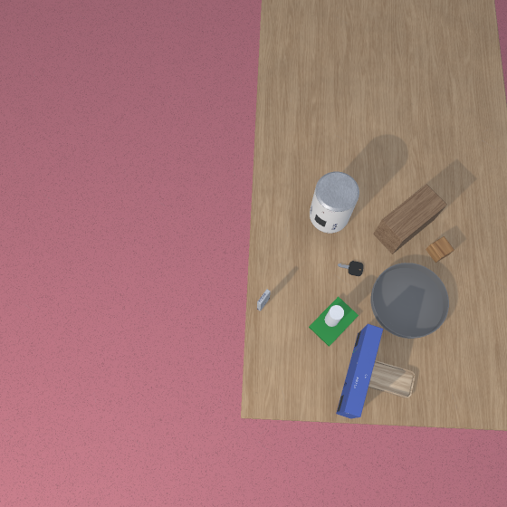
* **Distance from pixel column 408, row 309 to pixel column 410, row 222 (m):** 0.15
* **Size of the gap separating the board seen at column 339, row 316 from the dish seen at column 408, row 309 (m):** 0.03
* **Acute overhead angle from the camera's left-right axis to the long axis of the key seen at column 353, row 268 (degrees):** 13
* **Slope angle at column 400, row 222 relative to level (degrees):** 0
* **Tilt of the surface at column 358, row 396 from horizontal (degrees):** 0
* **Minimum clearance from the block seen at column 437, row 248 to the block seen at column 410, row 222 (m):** 0.03
